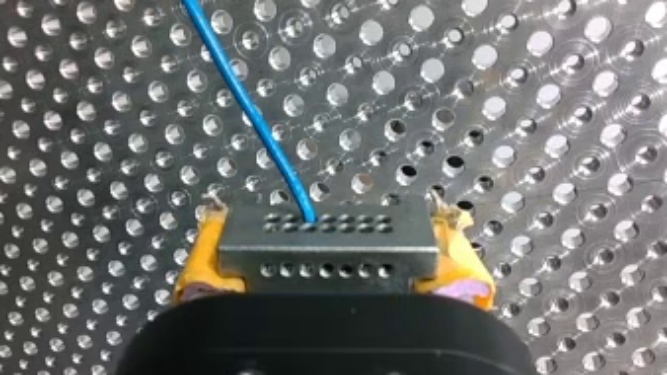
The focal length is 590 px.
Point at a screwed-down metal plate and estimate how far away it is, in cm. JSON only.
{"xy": [366, 251], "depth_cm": 11.4}
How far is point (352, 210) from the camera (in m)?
0.13
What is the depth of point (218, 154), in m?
0.27
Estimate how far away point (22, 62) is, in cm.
27.8
